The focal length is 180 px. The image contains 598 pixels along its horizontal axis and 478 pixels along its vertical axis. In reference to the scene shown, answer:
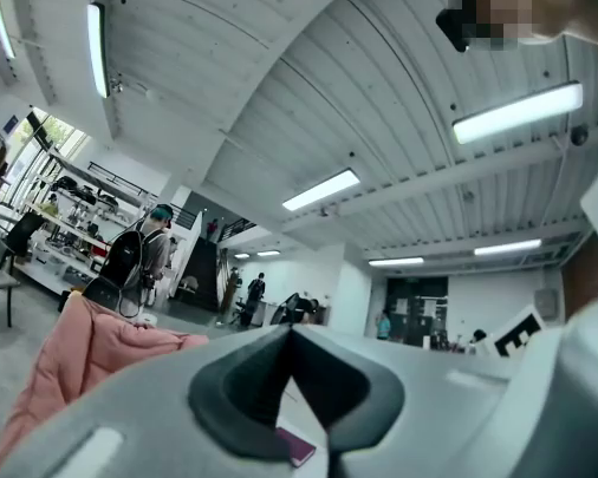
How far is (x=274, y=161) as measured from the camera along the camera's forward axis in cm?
232.2

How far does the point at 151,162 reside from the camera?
2.415 metres

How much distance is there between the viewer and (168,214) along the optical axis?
1399 millimetres

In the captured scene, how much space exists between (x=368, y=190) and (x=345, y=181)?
2.718 feet

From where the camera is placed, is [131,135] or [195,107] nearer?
[195,107]

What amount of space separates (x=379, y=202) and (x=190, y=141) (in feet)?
9.305

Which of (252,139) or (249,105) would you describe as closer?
(249,105)

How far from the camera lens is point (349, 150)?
1.908 meters

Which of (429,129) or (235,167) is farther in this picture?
(235,167)

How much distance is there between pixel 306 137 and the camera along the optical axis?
186.6 cm

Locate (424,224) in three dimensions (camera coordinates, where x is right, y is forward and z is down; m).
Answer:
(2.212, 2.818, -0.242)

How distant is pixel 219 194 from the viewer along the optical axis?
323.0 centimetres

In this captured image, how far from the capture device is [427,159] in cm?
170.8

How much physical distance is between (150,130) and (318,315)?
4635mm

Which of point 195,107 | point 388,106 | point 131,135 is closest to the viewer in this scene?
point 388,106

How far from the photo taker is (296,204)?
8.094ft

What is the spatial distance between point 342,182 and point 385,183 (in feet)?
2.700

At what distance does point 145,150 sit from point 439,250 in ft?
19.316

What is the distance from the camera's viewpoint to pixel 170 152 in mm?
2411

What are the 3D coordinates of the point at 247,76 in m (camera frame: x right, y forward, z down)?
(-0.445, 1.260, -1.522)

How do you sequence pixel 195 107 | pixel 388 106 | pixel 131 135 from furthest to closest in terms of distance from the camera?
pixel 131 135, pixel 195 107, pixel 388 106

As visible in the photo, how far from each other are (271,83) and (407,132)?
4.581 feet

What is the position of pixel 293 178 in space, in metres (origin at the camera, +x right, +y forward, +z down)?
(-0.072, 2.602, -0.910)
